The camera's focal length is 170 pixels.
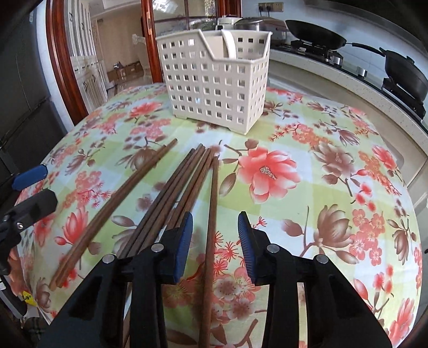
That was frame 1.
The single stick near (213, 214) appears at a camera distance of 14.9 centimeters.
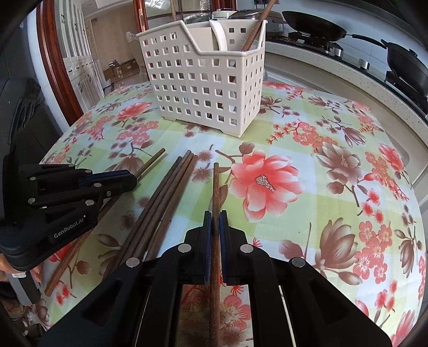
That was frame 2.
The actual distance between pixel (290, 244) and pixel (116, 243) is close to 15.6 centimeters.
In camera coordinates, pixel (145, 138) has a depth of 22.2 centimeters.
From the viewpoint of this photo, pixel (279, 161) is 17.6 centimeters away.
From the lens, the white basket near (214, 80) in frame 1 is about 18.7 centimeters away.
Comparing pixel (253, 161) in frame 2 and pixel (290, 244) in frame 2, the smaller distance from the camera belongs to pixel (290, 244) in frame 2.
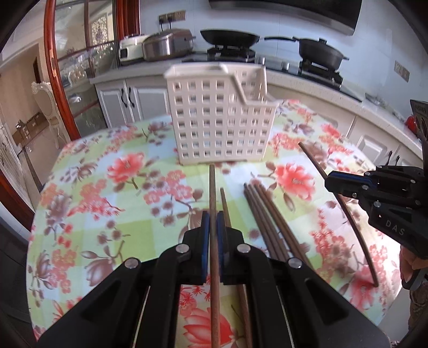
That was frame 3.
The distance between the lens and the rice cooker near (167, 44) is 70.8 centimeters.
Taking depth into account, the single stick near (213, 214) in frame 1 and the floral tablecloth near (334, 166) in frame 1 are 17.7 centimeters apart.
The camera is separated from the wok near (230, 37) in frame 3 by 55.5 centimeters.
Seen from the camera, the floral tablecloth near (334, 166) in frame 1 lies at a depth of 18.4 centimeters.
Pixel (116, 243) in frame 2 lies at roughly 12.7 centimeters from the camera.
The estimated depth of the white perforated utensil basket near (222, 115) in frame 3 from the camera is 20.7 centimeters.
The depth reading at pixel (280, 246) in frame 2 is 11.9 centimeters.
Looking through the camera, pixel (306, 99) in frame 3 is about 47.4 centimeters away.
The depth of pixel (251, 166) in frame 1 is 18.9 centimeters.
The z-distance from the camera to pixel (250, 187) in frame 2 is 15.7 centimeters.
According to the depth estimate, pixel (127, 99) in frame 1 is 38.9 centimeters from the camera.
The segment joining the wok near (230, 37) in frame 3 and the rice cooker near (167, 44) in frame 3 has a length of 40.0 centimeters.
